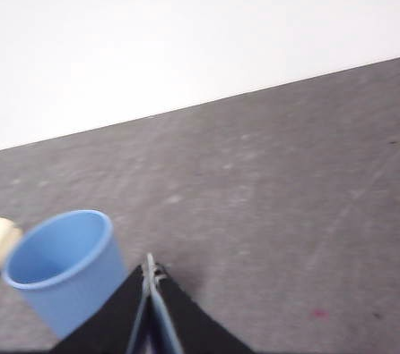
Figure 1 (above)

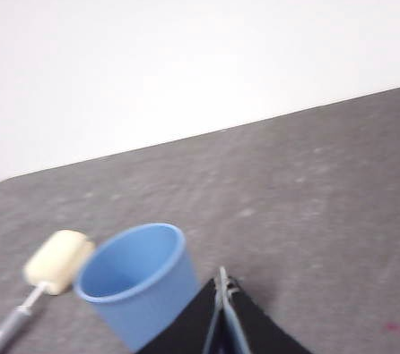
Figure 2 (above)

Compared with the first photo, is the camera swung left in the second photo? Yes.
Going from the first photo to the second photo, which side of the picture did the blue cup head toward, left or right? Right.
